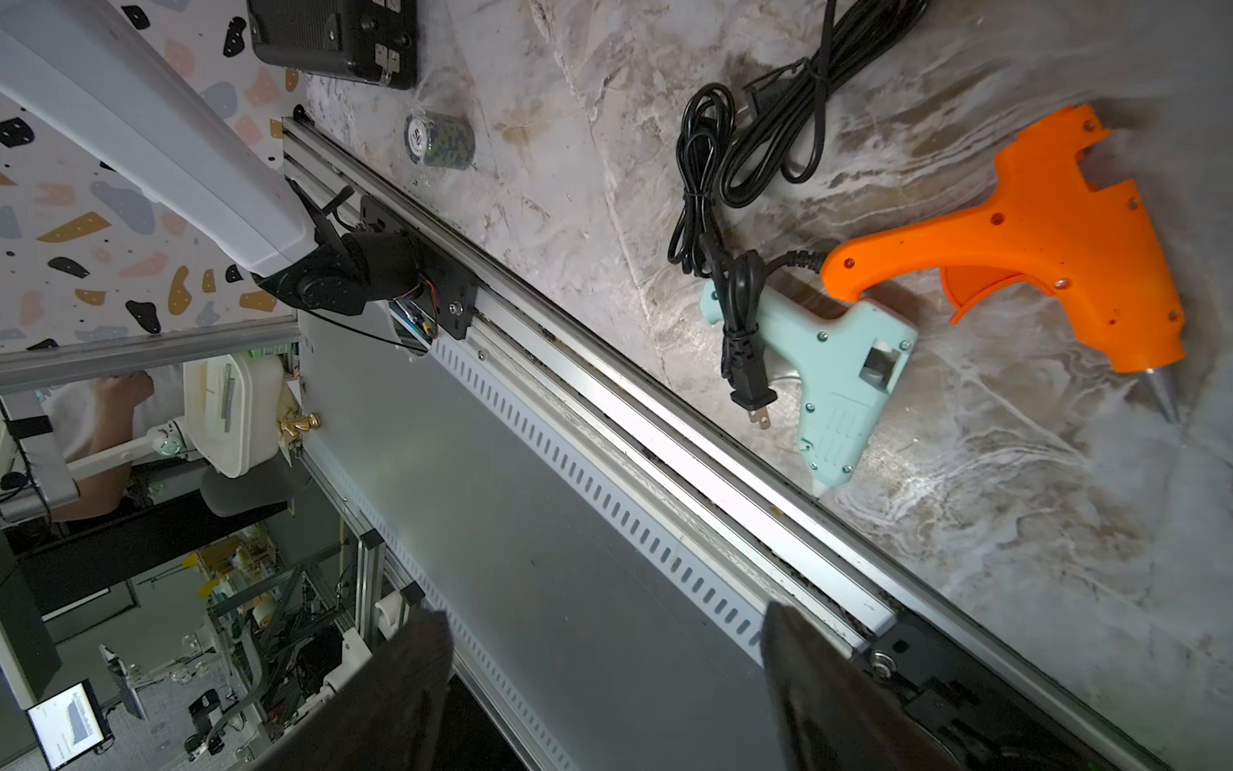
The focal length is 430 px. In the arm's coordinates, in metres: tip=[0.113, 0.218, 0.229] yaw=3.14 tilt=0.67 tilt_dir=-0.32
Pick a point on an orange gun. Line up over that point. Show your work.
Orange gun: at (1055, 234)
Going straight down, the gripper lands at: (814, 402)
Offset right in the image ≈ 0.080 m
Offset up in the image ≈ 0.082 m
Image right, in the arm's axes = (cos(yaw), sin(yaw)) = (cos(3.14), sin(3.14)) = (-1.000, 0.002)
Image up, in the arm's axes = (-sin(yaw), cos(yaw)) = (-0.002, -1.000)
Move = offset right × image right + offset up × image up = 0.080 × (-1.000, 0.002) + 0.082 × (-0.002, -1.000) = (-0.080, -0.082) m
Goal = tip + move = (0.113, 0.218) + (-0.080, -0.082) = (0.033, 0.136) m
Length of the move = √((-0.080)² + (-0.082)²) = 0.115 m
Lined up before the move (within 0.02 m)? 0.115 ≥ 0.02, so no
